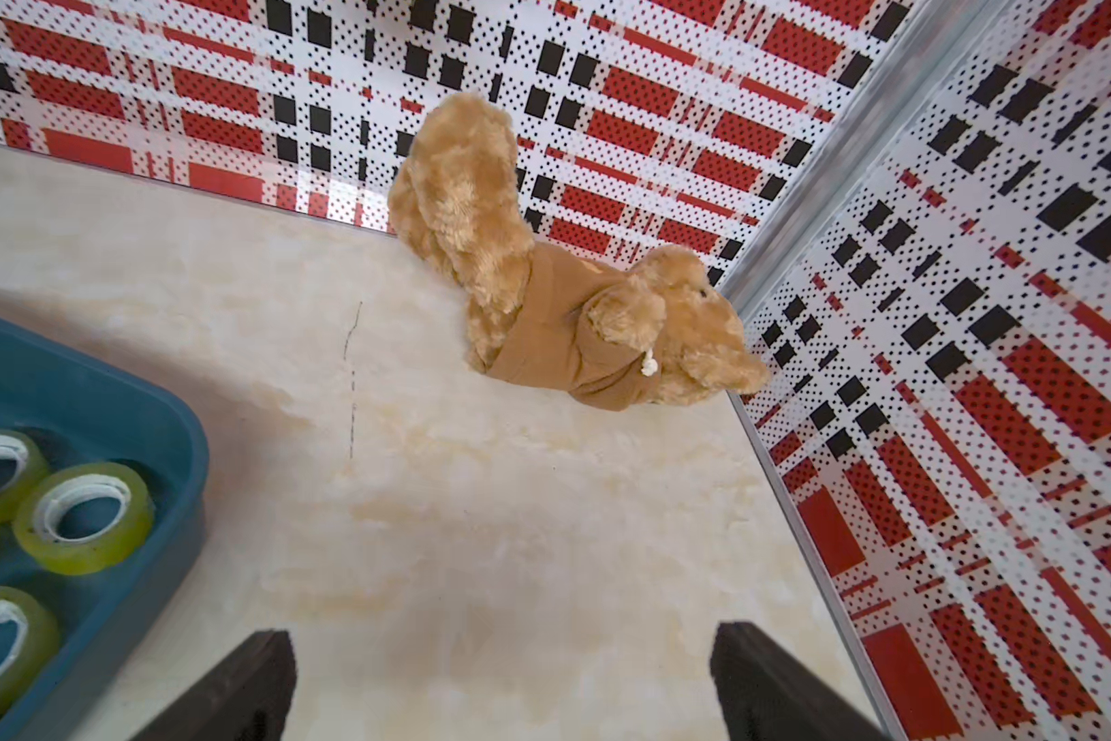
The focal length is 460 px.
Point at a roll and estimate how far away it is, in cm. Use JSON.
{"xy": [69, 555], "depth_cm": 21.7}
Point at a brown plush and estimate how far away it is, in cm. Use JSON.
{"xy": [573, 325], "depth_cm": 33.0}
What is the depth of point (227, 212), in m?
0.45
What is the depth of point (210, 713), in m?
0.07
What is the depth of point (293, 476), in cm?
29.4
